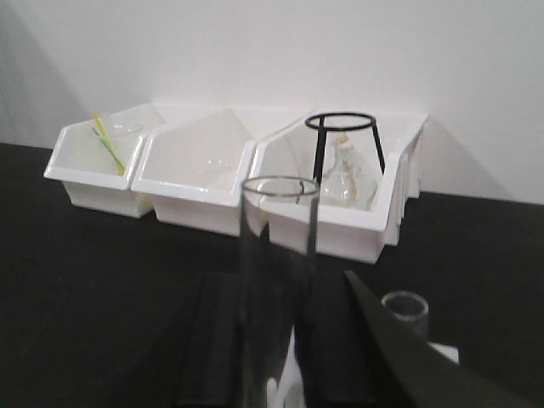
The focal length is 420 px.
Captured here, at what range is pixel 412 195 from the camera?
0.566m

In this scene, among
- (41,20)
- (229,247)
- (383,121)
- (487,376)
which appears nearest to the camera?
(487,376)

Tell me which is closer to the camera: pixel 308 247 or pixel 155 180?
pixel 308 247

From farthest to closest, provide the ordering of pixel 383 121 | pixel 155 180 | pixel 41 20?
pixel 41 20 → pixel 383 121 → pixel 155 180

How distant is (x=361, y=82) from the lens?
0.579 metres

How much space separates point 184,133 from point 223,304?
505 mm

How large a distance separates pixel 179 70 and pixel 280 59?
0.188 metres

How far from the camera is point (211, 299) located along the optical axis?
9.8cm

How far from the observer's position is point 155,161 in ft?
1.758

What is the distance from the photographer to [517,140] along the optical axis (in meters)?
0.522

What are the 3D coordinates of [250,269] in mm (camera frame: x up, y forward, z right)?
(-18, 98, -5)

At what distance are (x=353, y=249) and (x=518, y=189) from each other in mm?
262

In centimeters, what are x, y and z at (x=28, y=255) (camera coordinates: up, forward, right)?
(-7.5, 50.0, -28.6)

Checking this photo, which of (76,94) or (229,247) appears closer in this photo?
(229,247)

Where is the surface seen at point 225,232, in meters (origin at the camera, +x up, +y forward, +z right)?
(-0.049, 0.503, -0.056)

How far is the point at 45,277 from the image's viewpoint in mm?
448

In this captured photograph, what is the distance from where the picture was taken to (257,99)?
66.1cm

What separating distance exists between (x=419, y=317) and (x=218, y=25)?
1.919 ft

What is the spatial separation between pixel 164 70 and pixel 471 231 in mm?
534

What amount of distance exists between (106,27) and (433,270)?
658mm

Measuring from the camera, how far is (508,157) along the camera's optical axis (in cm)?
53.3

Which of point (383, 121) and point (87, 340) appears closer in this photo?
point (87, 340)

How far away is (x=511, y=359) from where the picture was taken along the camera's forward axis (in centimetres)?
31.0
